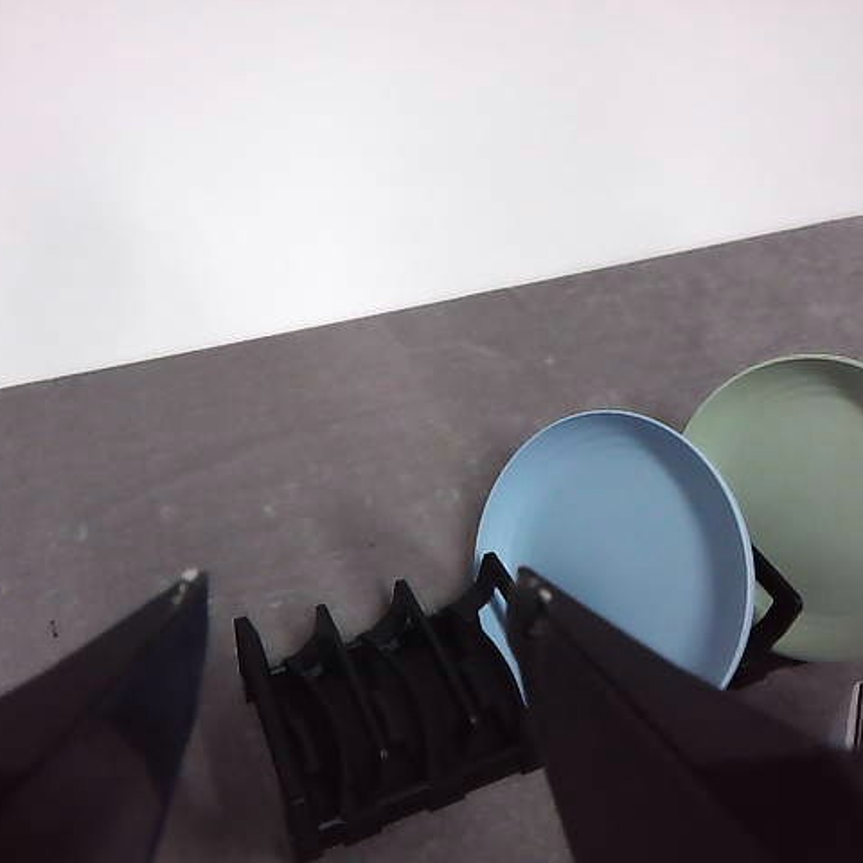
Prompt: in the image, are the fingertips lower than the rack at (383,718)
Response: No.

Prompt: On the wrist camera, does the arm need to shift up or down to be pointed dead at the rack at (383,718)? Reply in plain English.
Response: Down, in the camera frame.

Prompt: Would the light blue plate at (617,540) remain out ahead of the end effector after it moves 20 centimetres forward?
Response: yes

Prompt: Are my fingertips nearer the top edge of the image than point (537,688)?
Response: Yes.

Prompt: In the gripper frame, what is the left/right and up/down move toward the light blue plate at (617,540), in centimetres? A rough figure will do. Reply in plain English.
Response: The gripper should go 16 centimetres to the right and 17 centimetres down.

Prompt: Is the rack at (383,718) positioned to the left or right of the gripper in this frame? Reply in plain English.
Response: Right for the rack at (383,718).

